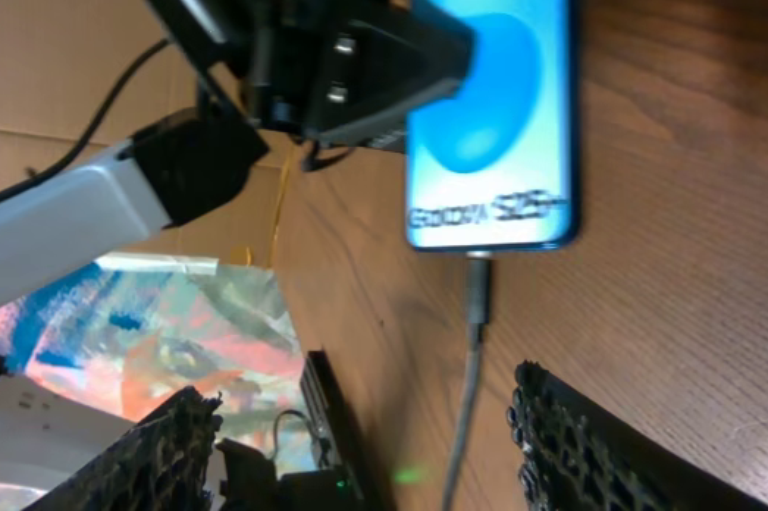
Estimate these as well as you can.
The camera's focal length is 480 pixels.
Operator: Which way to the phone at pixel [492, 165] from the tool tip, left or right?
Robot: right
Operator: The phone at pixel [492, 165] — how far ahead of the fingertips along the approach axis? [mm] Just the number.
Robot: 84
